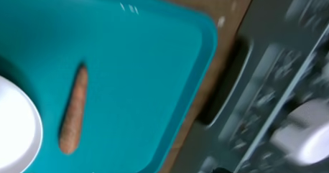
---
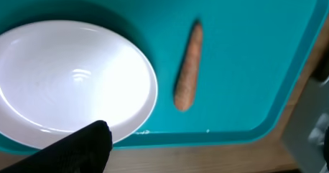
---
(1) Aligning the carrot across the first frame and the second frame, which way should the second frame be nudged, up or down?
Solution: down
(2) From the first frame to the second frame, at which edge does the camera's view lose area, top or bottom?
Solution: top
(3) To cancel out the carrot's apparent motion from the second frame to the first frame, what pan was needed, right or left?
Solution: left
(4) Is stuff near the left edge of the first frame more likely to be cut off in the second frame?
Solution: no
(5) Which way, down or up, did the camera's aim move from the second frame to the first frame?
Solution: up
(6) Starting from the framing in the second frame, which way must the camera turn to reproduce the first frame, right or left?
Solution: right
